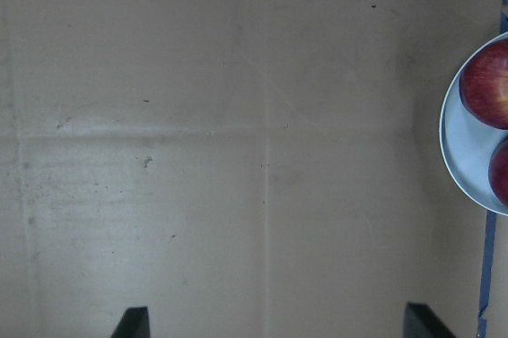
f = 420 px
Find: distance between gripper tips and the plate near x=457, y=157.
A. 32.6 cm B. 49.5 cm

A

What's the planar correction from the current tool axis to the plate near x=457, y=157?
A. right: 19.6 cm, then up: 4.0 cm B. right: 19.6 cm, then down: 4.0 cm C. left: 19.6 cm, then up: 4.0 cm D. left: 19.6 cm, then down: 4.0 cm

A

